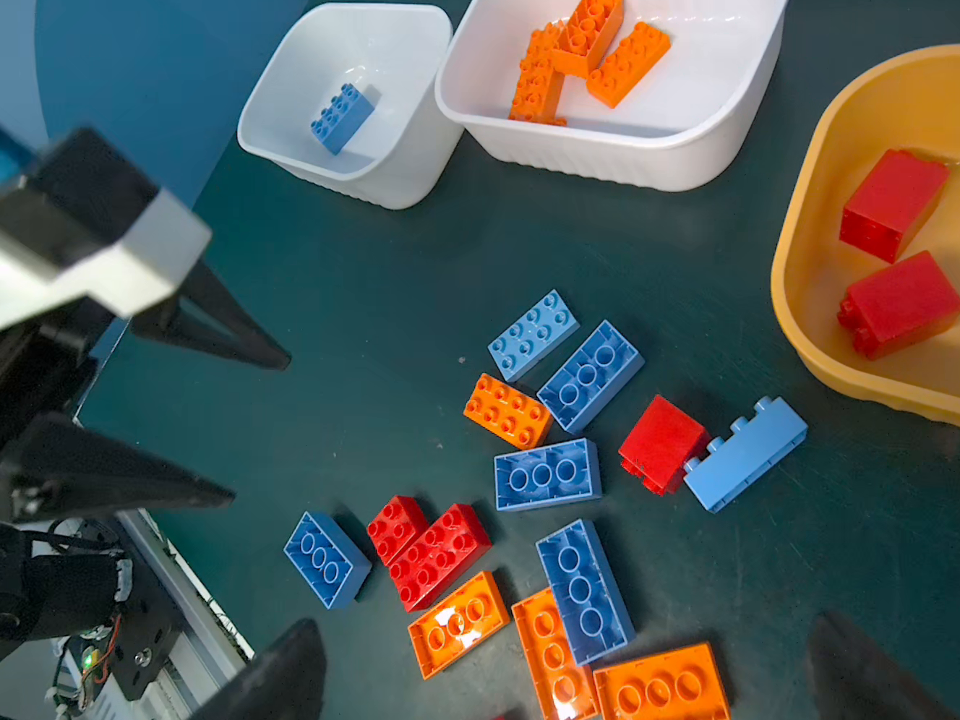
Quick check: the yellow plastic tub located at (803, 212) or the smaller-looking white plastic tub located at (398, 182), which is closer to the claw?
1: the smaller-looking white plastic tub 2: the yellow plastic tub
2: the yellow plastic tub
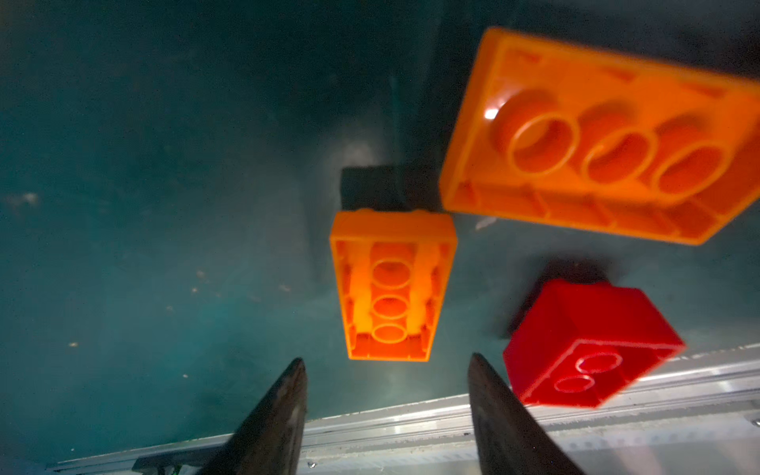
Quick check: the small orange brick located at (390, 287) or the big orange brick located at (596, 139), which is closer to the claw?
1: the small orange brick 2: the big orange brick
1: the small orange brick
